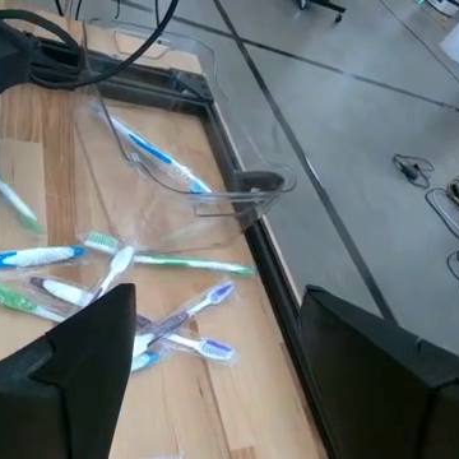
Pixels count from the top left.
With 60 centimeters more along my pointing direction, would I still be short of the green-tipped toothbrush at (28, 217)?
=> no
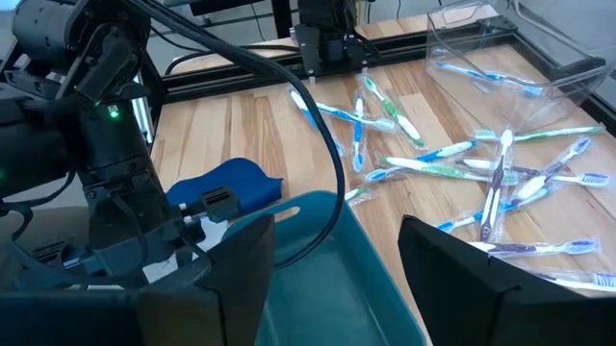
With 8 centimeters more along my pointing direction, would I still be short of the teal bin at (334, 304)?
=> yes
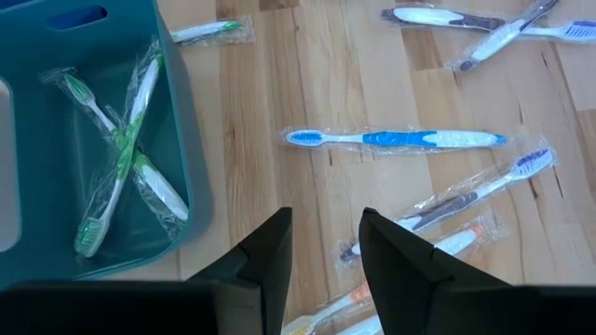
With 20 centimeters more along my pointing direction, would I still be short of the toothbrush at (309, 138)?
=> no
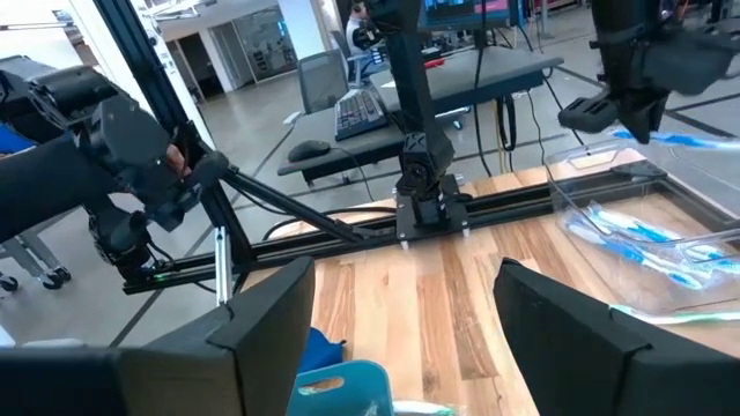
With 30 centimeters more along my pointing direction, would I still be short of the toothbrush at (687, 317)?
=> no
